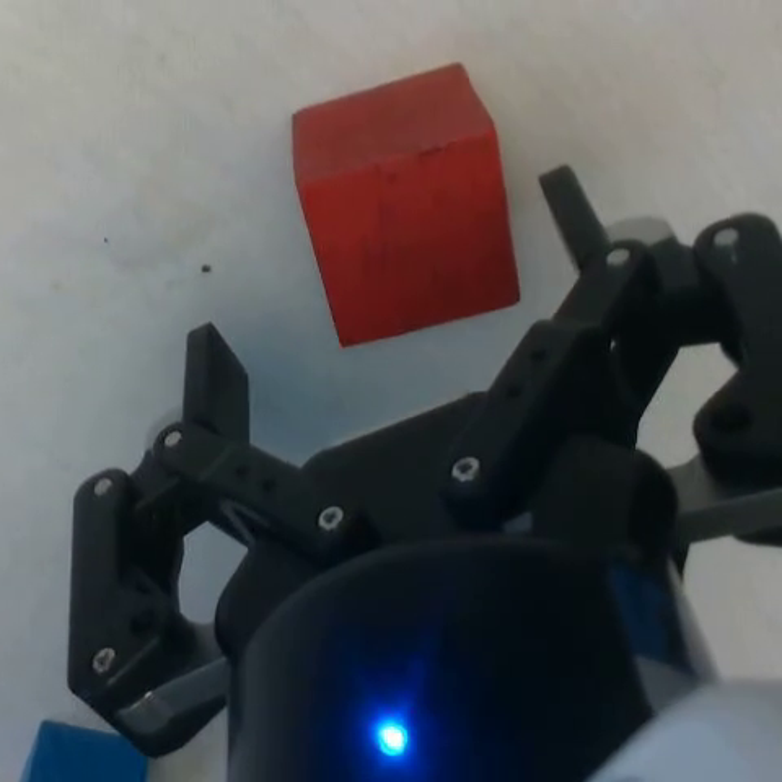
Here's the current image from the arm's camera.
[request] how far away is the red cube from the camera in this shot
Answer in m. Round it. Leave out the unit.
[reply] 0.24
[request] More than 0.03 m wide: is that true of the red cube?
[reply] Yes.
